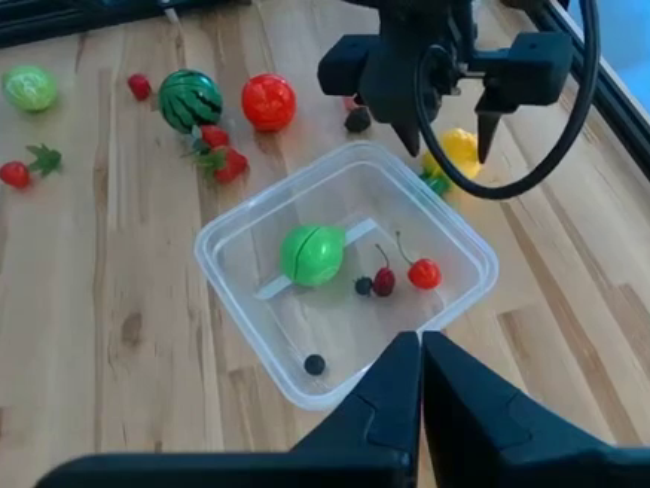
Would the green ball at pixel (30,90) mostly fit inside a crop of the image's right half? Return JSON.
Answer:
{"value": "no"}
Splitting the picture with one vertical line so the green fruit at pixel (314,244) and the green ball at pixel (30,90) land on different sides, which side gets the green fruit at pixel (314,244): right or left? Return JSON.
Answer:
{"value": "right"}
